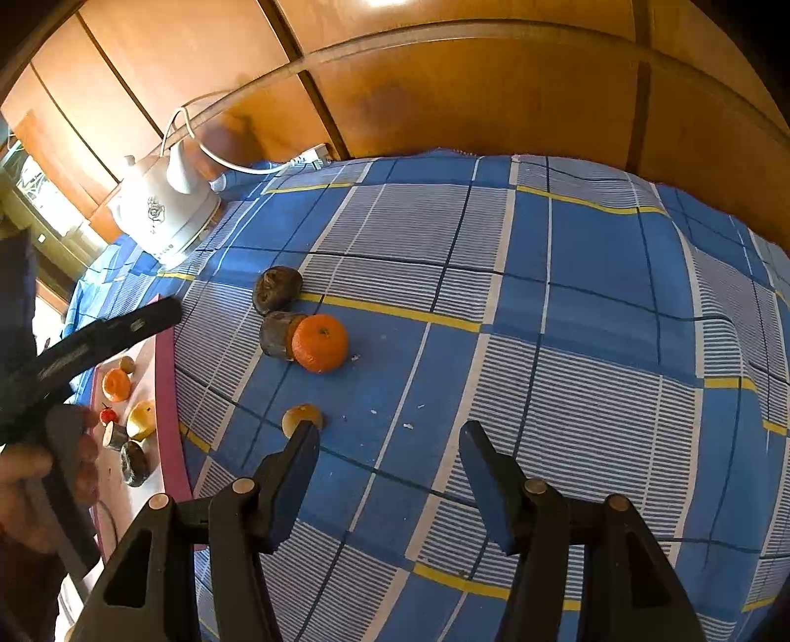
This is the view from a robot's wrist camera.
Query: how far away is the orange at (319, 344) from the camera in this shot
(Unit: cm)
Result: 19.1 cm.
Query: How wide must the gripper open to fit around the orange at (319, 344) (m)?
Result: 0.037 m.
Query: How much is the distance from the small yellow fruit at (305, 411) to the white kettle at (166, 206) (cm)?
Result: 36.7 cm.
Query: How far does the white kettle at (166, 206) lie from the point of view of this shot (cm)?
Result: 30.4 cm.
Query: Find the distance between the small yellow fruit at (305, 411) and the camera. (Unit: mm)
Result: 184 mm.
